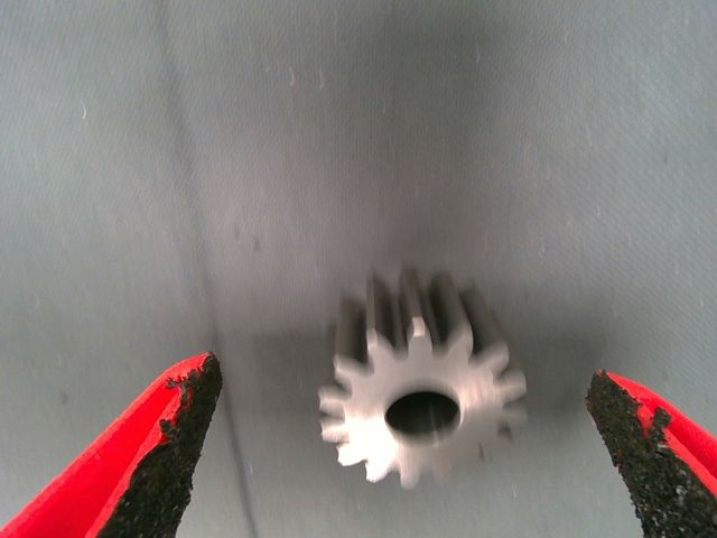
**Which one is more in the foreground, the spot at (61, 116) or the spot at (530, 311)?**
the spot at (61, 116)

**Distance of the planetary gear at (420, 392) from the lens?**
roughly 88 millimetres

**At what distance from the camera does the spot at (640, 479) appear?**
roughly 78 millimetres

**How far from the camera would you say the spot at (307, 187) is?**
roughly 88 millimetres

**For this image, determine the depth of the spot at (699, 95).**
roughly 81 millimetres

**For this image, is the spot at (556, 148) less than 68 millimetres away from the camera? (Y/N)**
N

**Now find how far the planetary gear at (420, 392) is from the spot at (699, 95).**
roughly 78 millimetres

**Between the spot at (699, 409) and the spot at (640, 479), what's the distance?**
roughly 57 millimetres

